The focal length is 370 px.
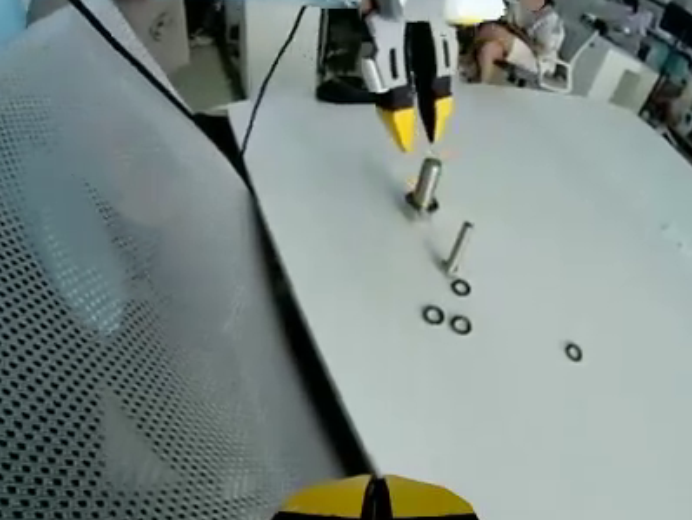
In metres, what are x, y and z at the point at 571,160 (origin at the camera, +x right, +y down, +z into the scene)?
(0.367, -0.178, 0.512)

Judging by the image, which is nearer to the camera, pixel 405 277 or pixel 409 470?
pixel 409 470

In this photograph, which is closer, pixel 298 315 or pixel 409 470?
pixel 409 470

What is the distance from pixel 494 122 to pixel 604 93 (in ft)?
12.294

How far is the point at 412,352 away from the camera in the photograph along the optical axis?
27.9 centimetres

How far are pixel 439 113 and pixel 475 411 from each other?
253mm

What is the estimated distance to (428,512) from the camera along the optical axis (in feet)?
0.241

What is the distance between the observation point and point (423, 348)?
281 mm

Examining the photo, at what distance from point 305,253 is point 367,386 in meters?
0.137

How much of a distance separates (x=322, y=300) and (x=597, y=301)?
29.1 centimetres

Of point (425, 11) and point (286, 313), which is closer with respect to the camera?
point (425, 11)

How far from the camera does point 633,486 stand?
0.202 m

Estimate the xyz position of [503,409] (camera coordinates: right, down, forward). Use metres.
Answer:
(0.124, 0.113, 0.250)

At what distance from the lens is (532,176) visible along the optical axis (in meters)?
0.458

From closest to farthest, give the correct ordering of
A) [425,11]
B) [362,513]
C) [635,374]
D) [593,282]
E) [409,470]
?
[362,513] → [425,11] → [409,470] → [635,374] → [593,282]

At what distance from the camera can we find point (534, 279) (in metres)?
0.338

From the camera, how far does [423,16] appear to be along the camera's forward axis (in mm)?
195

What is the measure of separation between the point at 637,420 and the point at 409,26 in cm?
41.2

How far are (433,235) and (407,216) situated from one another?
35 millimetres

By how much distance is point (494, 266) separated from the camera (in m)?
0.342

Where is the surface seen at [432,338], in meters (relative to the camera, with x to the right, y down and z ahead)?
(0.070, 0.062, 0.287)

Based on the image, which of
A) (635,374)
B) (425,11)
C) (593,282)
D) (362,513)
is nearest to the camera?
(362,513)

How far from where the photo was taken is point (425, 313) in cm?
30.1
